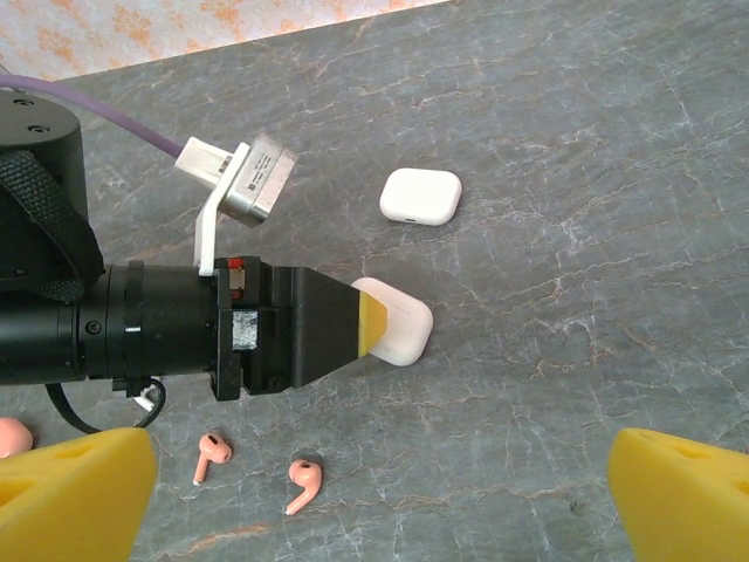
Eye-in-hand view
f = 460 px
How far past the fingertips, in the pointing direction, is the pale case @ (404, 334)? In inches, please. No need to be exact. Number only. 7
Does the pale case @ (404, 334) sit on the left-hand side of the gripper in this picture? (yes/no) No.
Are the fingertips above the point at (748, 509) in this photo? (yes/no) Yes.
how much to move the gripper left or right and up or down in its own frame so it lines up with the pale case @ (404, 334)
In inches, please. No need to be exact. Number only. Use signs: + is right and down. (1, 3)
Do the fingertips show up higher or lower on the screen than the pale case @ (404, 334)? Lower.
